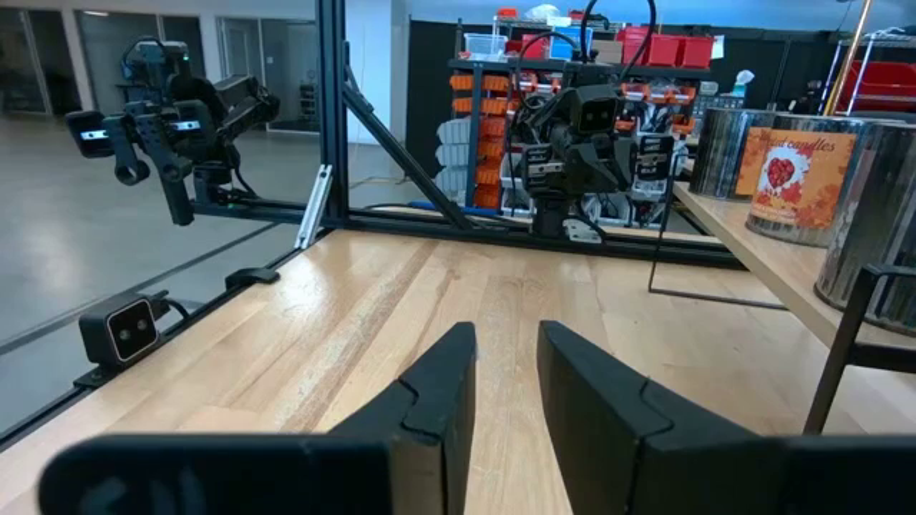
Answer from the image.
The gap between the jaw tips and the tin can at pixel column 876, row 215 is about 20.9 centimetres.
